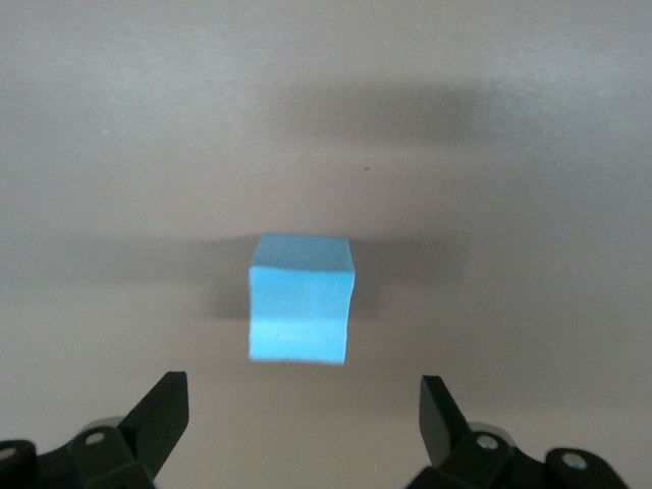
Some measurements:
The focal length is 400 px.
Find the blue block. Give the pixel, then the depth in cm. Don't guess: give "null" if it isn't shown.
(302, 301), 22.5 cm
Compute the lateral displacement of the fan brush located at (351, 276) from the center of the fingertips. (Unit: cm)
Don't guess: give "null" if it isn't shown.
null
